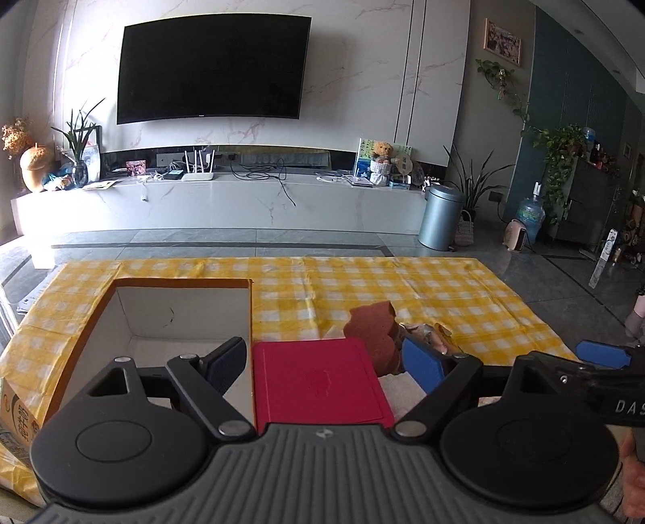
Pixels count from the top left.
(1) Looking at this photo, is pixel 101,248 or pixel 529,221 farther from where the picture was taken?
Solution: Pixel 529,221
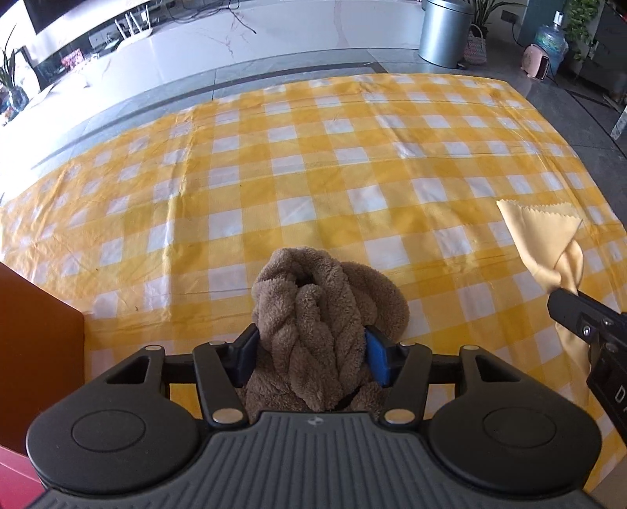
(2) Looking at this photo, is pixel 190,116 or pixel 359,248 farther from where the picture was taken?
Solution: Pixel 190,116
